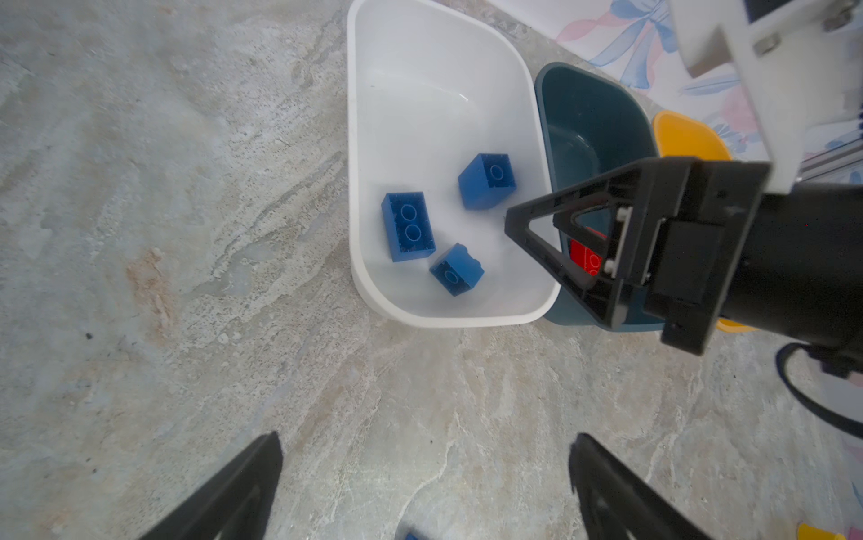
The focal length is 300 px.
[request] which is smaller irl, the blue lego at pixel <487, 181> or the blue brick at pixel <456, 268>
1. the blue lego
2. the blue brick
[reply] 2.
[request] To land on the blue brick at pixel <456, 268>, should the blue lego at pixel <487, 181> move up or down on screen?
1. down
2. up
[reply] 1.
